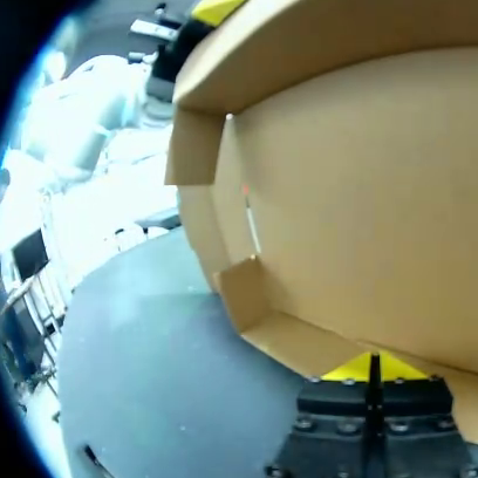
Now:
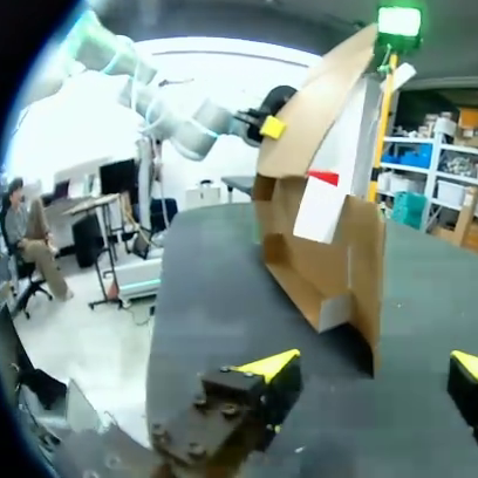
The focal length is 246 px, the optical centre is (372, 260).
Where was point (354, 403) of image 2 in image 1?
out of view
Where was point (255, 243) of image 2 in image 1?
[196, 290]
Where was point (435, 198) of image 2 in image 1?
hidden
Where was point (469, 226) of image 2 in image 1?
hidden
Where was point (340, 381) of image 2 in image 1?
out of view
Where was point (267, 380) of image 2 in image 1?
on the gripper
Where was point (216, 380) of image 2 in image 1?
on the gripper
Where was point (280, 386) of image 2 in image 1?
on the gripper
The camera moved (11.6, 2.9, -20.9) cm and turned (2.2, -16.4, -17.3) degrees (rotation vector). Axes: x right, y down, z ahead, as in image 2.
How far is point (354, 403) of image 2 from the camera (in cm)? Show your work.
Match in image 1: out of view, so can't triangulate
Depth ≈ 16.7 cm
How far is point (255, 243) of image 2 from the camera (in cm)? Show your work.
Match in image 1: (196, 290)
Lens distortion: too large to triangulate
Depth ≈ 45.2 cm
